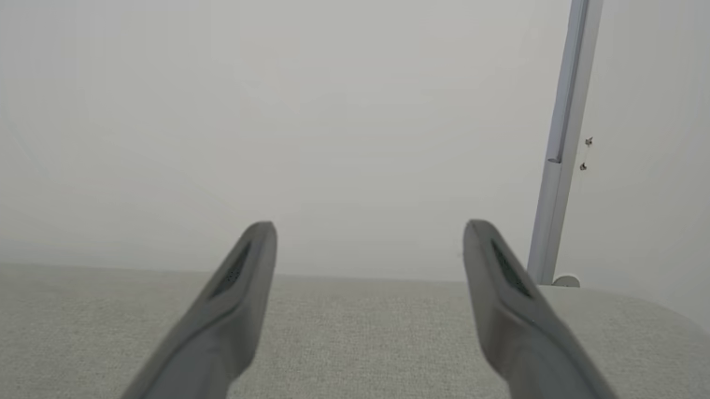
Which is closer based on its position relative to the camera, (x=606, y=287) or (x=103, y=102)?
(x=103, y=102)

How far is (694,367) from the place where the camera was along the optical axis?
397 millimetres

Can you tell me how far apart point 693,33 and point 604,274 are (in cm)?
36.2

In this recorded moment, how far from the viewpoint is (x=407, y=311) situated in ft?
1.47

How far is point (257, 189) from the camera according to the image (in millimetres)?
637

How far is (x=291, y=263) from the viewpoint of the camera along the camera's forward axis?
67.5cm

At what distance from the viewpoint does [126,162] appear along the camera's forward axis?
24.40 inches

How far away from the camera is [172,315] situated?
16.60 inches

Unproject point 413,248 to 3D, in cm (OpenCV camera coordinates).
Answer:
(8.3, 6.9, 67.2)

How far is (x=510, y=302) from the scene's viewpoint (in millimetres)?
84

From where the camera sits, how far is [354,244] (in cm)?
66.9

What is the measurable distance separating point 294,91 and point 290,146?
7.4 cm

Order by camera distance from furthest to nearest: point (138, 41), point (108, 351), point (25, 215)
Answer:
point (25, 215) > point (138, 41) > point (108, 351)

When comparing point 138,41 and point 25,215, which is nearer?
point 138,41

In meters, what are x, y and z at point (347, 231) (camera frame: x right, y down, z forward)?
(-0.010, 0.044, 0.661)

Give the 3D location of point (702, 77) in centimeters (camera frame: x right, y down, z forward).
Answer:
(47.4, -16.5, 60.7)

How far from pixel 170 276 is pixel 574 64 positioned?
1.808ft

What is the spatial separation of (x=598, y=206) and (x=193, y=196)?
57.3cm

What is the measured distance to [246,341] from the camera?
9.9 centimetres

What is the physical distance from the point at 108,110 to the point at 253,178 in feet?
0.67

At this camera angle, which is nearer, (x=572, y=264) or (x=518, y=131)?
(x=518, y=131)

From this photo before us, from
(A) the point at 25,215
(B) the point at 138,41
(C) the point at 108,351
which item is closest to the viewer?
(C) the point at 108,351

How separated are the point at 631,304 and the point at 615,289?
248mm
